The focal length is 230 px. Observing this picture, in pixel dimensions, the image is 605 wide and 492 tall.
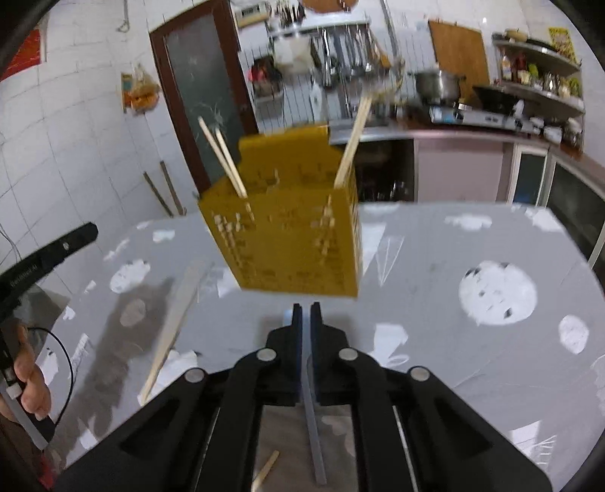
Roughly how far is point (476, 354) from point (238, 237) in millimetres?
263

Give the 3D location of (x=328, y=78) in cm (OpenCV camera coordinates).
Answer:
(14.3, -96.1, 106.0)

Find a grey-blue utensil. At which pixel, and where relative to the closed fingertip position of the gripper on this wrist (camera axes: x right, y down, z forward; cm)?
(314, 424), offset (0.8, 10.3, 1.8)

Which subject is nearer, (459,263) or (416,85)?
(459,263)

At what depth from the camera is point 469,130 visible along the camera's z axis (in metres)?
0.733

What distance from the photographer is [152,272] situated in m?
0.365

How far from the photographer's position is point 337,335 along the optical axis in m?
0.093

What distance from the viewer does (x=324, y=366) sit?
75 mm

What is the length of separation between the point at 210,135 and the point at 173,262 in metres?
0.238

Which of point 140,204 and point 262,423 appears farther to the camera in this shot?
point 140,204

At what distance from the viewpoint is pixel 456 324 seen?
0.184 metres

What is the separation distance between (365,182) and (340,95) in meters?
0.552

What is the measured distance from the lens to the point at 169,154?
59.10 inches

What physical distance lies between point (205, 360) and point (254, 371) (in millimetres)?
188

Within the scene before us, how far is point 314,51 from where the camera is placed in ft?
3.149

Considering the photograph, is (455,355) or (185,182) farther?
(185,182)

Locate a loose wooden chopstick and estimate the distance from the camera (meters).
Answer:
[174, 322], 0.264 meters

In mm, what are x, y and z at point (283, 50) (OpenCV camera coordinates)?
(-102, -1051, 904)

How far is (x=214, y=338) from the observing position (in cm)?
23.5

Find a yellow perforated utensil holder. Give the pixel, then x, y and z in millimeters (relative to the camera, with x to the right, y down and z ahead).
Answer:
(295,246), at (-7, -2, 222)
